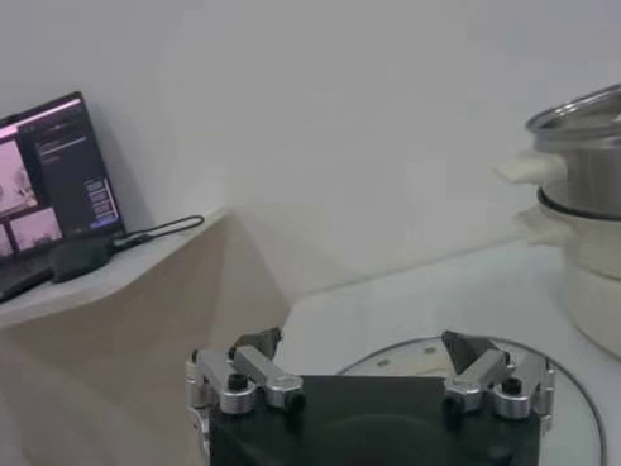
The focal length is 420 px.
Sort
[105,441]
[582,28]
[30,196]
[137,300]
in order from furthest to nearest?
[105,441] → [137,300] → [30,196] → [582,28]

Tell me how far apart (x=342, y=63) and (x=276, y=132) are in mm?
152

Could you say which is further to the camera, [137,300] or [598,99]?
[137,300]

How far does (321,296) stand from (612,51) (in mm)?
588

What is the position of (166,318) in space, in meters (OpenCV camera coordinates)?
(-0.280, 0.167, 0.839)

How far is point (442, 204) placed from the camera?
0.676 meters

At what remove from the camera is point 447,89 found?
0.626m

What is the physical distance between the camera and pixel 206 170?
74.0cm

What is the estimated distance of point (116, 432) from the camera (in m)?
0.943

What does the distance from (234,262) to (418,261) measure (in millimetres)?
332

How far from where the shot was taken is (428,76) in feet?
2.057

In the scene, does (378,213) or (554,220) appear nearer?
(554,220)

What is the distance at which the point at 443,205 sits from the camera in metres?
0.676

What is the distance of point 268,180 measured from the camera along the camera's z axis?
0.724m

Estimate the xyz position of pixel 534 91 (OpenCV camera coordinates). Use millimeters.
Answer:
(340, -214, 601)

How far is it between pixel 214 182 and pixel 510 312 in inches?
20.38

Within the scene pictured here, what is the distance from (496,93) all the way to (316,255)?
1.294 ft

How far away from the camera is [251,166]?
0.723 m

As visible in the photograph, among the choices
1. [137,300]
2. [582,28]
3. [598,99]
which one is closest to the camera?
[598,99]

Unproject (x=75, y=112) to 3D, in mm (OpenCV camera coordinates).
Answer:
(-389, -201, 725)

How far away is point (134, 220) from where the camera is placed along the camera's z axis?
2.599ft

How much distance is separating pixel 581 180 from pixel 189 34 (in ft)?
2.019

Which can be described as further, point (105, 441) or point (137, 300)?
point (105, 441)
